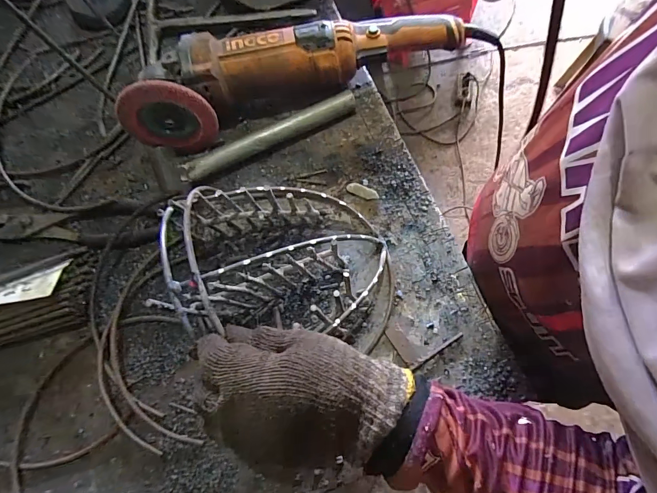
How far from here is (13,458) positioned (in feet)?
1.250

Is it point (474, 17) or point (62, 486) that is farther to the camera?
point (474, 17)

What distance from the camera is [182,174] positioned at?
445 millimetres

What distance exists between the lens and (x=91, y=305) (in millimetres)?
427

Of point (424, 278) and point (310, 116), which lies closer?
point (424, 278)

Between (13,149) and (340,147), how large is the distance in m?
0.398

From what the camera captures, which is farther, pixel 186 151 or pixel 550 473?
pixel 186 151

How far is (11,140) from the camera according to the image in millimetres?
506

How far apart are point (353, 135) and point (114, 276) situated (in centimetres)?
31.8

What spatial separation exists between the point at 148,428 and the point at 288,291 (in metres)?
0.192

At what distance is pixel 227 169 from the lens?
459 millimetres

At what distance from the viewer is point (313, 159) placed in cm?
45.2

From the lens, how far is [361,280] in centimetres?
39.4

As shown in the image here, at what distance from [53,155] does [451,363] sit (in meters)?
0.528

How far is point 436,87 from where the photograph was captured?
1483mm

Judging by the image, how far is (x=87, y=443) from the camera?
37.6 centimetres

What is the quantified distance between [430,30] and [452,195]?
980 mm

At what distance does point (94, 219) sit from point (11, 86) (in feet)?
0.713

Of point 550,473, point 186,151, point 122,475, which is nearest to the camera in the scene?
point 550,473

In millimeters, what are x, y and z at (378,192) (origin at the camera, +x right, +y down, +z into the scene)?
(60, -60, 422)

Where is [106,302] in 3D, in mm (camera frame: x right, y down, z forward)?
(-240, 64, 429)

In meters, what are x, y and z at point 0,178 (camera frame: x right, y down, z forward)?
(-0.380, -0.076, 0.485)

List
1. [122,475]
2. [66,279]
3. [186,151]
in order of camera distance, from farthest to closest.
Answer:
[186,151] > [66,279] > [122,475]
